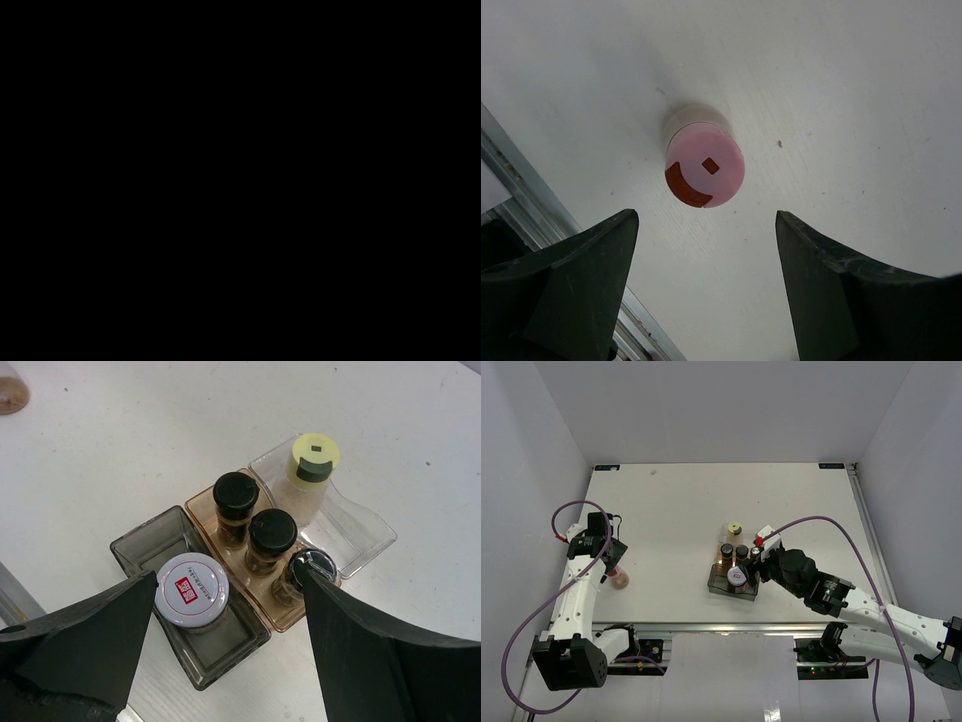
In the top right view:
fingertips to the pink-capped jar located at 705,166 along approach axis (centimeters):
3.2
